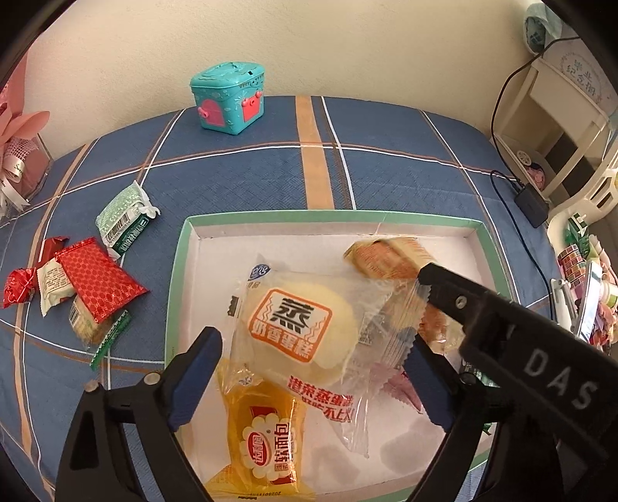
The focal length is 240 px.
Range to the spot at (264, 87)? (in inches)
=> From the lens, the spot at (264, 87) is about 12.6 in away.
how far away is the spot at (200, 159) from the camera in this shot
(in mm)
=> Seen from the camera, the spot at (200, 159) lies at a depth of 236 mm.
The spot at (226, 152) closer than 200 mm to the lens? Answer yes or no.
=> no
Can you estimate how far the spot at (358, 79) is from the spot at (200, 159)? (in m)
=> The distance separating the spot at (200, 159) and the spot at (358, 79) is roughly 0.309 m.
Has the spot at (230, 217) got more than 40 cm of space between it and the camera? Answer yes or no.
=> no
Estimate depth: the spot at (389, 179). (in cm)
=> In camera coordinates, the spot at (389, 179) has a depth of 24.1 cm.
